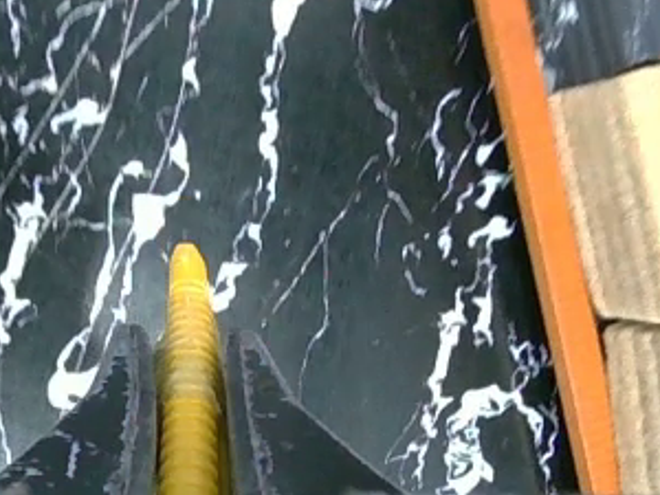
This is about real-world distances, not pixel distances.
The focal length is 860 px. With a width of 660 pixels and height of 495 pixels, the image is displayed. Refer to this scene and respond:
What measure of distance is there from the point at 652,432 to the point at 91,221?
24.7cm

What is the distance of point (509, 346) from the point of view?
40.8 centimetres

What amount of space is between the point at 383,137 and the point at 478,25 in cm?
7.0

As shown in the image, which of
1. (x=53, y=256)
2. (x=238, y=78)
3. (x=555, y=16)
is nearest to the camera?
(x=53, y=256)

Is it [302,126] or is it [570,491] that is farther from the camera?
[570,491]

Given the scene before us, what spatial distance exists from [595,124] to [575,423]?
0.13 metres

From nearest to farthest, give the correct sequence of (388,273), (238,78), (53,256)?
(53,256), (238,78), (388,273)

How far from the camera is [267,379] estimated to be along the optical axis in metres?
0.12

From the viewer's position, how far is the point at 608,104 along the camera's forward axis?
0.36m

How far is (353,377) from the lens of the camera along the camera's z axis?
38.0 centimetres

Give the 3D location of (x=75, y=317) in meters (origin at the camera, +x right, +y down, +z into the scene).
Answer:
(-0.103, 0.028, 0.338)

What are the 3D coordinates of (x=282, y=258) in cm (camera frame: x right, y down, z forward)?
(-2.1, 0.5, 36.9)

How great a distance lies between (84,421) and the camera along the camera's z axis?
3.87 inches

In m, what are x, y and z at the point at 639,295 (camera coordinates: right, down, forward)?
(0.123, 0.019, 0.365)

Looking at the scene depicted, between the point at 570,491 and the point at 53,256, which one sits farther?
the point at 570,491

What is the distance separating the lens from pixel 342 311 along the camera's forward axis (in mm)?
379

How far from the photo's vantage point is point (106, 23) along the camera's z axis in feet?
1.12

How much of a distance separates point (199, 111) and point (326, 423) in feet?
0.47

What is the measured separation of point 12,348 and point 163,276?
0.07 m

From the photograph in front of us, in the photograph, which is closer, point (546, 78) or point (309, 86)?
point (309, 86)

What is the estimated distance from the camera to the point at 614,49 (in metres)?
0.42

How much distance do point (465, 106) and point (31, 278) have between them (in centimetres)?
20.6

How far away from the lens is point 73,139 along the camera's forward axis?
1.109 ft
